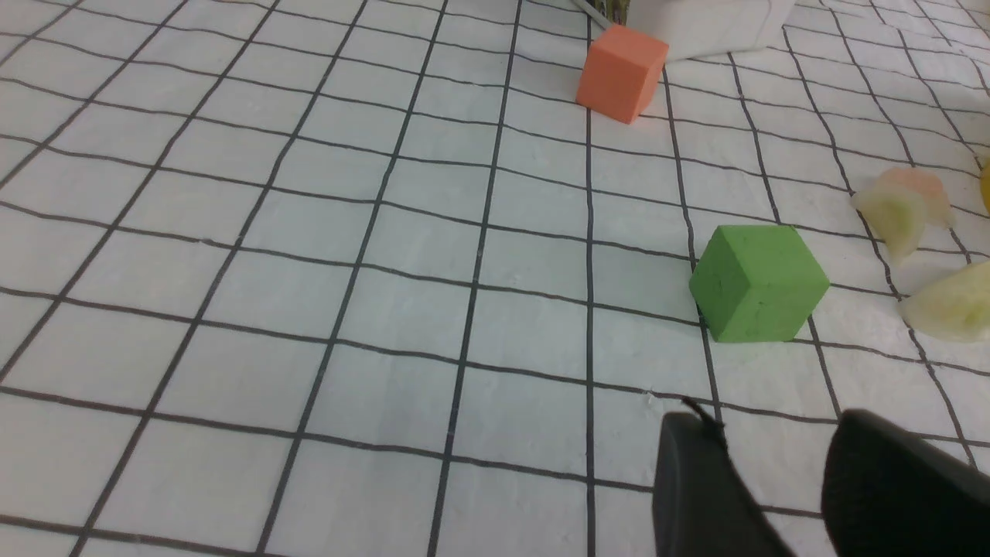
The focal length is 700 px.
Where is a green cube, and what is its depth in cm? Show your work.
Location: (758, 279)
Endpoints: (690, 283), (829, 283)
Size in the image = 829 - 690 = 139 px
Real size ≈ 5.7 cm
Depth = focal length * real size / size in the image = 700 * 5.7 / 139 = 28.7 cm
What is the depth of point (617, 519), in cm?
23.0
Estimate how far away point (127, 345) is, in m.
0.249
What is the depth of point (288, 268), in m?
0.287
